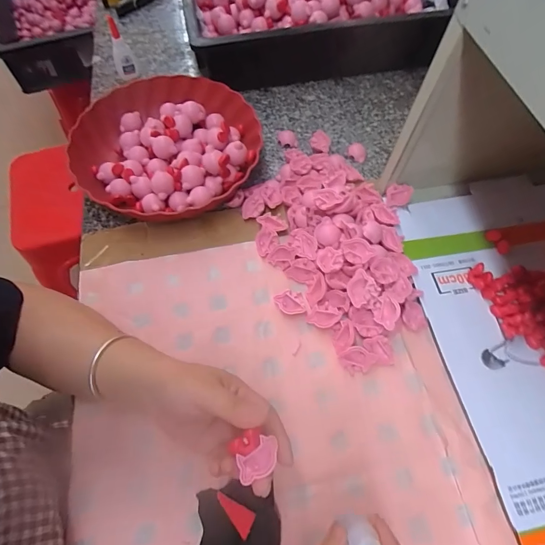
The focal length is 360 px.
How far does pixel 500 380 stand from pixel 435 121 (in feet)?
0.889

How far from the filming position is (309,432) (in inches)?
13.55

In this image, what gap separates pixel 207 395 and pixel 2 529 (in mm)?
154

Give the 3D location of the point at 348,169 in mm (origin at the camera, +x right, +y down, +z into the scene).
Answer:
(102, -138, 477)

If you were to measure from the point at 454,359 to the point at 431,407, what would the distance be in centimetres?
5.4

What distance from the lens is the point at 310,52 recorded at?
0.558 metres

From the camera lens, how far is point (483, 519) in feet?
1.027

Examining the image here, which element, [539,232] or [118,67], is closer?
[539,232]

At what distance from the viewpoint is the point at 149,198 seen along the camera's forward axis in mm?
437

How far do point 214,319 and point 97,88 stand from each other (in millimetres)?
437

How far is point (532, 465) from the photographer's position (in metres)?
0.322

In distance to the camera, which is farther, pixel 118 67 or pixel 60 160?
pixel 60 160

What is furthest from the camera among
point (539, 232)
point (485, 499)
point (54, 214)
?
point (54, 214)

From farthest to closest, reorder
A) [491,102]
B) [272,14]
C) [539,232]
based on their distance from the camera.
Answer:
[272,14] → [539,232] → [491,102]

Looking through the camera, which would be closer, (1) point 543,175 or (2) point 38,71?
(1) point 543,175

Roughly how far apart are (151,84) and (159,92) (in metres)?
0.022

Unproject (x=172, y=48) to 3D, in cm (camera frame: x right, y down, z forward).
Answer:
(-16.7, -37.3, 59.5)

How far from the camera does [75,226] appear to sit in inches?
28.93

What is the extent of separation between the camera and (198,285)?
41.0cm

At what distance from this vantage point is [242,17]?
54.4cm

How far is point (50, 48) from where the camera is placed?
0.793m

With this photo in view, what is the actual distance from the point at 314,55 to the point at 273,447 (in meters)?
0.567

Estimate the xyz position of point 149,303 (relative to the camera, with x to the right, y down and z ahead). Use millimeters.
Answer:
(-137, 34, 398)
